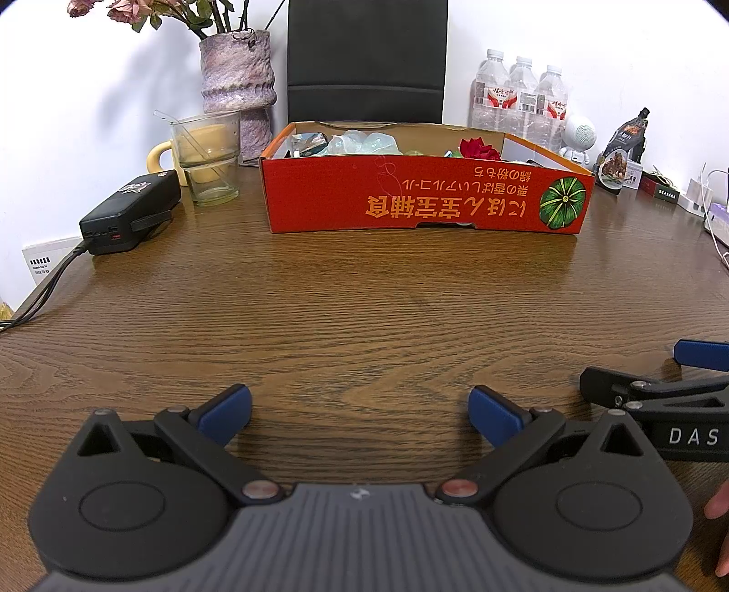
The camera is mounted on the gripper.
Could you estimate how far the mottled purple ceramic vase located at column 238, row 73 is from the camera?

423 mm

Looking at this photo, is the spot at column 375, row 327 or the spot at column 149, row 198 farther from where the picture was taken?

the spot at column 149, row 198

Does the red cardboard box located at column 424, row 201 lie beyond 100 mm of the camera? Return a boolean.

true

